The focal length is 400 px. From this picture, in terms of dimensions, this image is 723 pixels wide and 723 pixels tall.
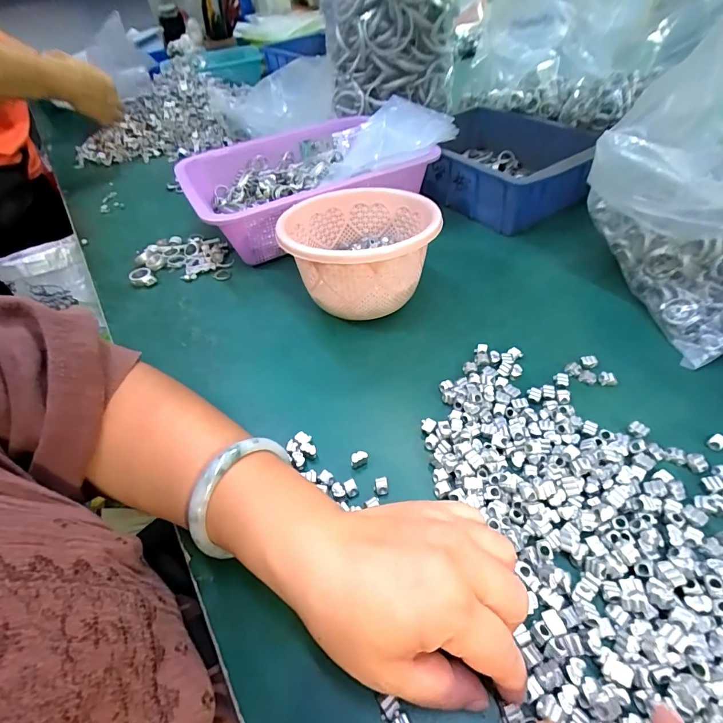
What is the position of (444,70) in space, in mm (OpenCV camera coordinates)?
(137, -483, 661)

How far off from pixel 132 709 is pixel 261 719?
3.11 inches

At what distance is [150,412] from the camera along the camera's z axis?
0.23 m

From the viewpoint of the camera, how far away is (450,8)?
0.60 m

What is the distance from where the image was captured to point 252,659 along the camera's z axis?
216 mm

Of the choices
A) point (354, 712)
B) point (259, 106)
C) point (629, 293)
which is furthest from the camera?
point (259, 106)

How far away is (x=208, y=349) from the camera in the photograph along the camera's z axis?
0.39 metres

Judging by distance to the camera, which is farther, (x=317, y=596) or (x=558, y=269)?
(x=558, y=269)

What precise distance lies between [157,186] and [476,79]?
58.1 centimetres

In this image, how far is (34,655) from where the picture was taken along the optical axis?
0.416ft

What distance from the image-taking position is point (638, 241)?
1.217ft

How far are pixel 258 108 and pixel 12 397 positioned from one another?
740mm

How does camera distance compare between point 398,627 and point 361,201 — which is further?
point 361,201

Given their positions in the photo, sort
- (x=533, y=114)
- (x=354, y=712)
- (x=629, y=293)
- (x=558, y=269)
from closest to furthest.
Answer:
(x=354, y=712)
(x=629, y=293)
(x=558, y=269)
(x=533, y=114)

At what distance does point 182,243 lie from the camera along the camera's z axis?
0.53m

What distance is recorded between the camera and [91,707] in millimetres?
132

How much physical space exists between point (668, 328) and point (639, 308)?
0.04 meters

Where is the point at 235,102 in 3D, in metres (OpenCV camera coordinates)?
(-0.246, -0.507, 0.779)

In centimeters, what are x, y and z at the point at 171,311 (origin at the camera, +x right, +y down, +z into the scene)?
(-21.0, -5.5, 44.1)

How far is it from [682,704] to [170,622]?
0.24 metres

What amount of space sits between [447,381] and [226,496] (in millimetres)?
196

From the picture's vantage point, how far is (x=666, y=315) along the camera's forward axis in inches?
13.79
